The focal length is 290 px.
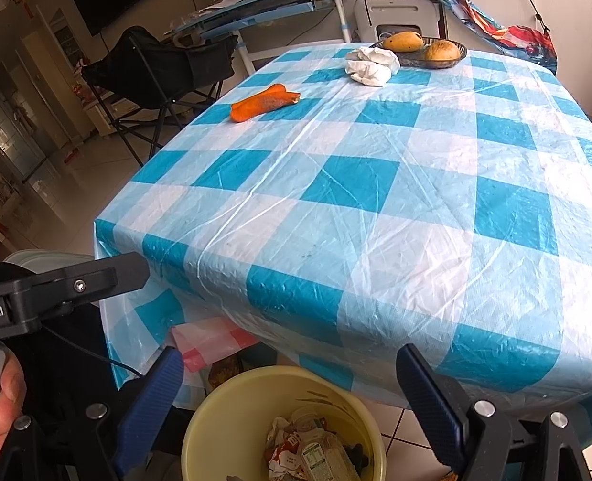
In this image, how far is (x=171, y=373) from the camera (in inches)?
3.51

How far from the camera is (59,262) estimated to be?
1.494ft

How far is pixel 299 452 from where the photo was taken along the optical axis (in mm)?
351

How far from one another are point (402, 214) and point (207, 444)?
0.323 m

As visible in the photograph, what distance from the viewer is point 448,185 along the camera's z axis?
0.548 feet

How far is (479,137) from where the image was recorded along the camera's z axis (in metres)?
0.195

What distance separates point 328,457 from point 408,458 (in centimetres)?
16.5

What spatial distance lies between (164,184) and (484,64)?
45.4 cm

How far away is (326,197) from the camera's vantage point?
0.187 meters

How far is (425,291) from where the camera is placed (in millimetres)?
124

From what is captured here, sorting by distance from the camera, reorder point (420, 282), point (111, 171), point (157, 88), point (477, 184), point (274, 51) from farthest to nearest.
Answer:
1. point (111, 171)
2. point (274, 51)
3. point (157, 88)
4. point (477, 184)
5. point (420, 282)

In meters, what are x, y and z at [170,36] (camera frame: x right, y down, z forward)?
(-0.681, -1.166, 1.242)

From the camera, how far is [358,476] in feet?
1.022

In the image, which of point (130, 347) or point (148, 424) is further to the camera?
point (130, 347)

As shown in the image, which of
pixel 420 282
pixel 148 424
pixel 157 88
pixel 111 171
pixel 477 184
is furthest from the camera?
pixel 111 171

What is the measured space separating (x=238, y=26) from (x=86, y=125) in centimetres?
292.2

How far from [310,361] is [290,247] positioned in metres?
0.141

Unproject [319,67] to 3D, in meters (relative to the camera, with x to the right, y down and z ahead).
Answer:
(0.037, -0.265, 0.391)

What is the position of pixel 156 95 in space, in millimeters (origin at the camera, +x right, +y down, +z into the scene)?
(-518, -562, 925)

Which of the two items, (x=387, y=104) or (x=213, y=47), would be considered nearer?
(x=387, y=104)

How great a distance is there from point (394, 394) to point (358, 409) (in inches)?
2.01

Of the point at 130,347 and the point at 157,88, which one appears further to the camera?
the point at 157,88

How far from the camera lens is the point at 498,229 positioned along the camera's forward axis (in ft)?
0.442
